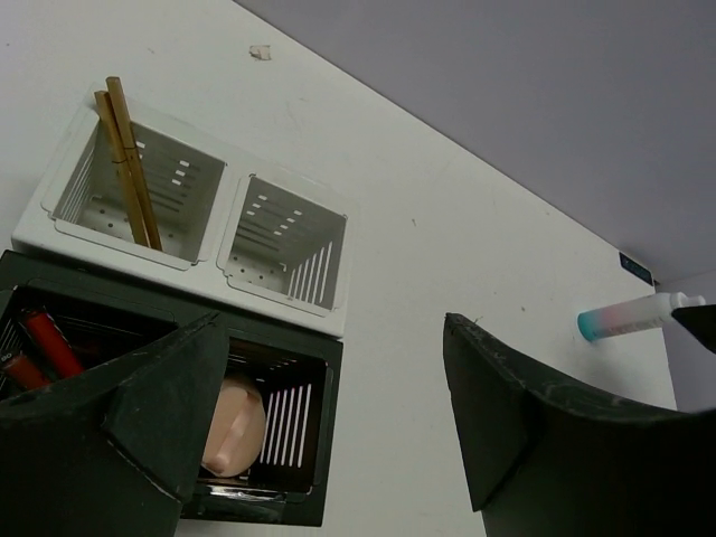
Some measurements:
Between the black organizer at (269, 509) and pixel (65, 47), what's the distance? Round it. Tell me briefly.
Answer:
Approximately 42 cm.
How much farther from the viewer is pixel (567, 130) than the peach disc at (233, 425)? Round it. Tell me briefly.
Answer:
My estimate is 31 cm.
What's the spatial distance between pixel (696, 236) and pixel (567, 130)? Round it. Tell me briefly.
Answer:
Roughly 37 cm.
Can you tell if pixel (119, 151) is more than 50 cm away from the camera? Return a boolean.
Answer:
False
is the black organizer at (269, 509) nearer to camera compared to the white tray at (224, 224)
Return a boolean.
Answer:
True
Checking: how far is pixel (300, 248) from my camera right now? Round it. Tell me briefly.
Answer:
37 cm from the camera.
Is it more than 80 cm from the camera to pixel (449, 134)? Return a boolean.
Answer:
False
